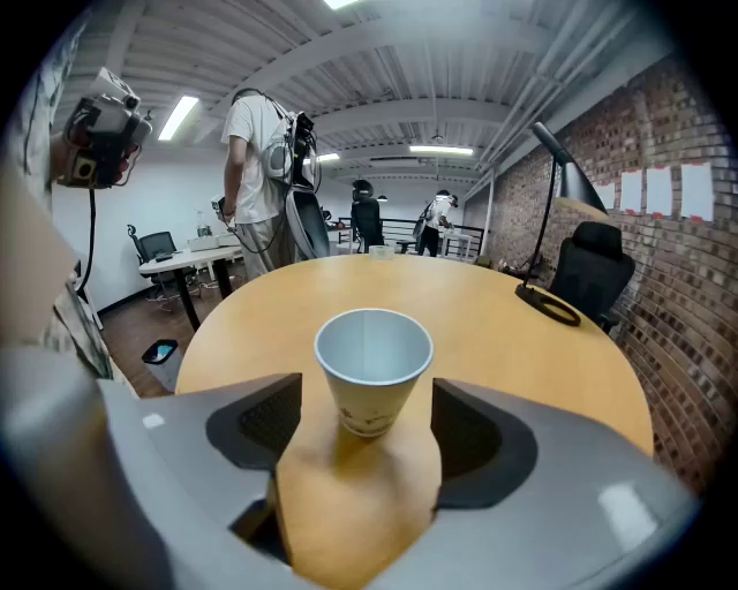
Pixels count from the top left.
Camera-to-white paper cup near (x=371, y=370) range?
13 cm
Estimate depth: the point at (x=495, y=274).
60 cm
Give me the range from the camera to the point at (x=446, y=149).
250 cm
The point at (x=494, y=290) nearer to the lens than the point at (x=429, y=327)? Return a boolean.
false
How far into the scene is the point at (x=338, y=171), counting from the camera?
459 cm
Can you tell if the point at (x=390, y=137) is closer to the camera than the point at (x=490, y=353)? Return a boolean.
false
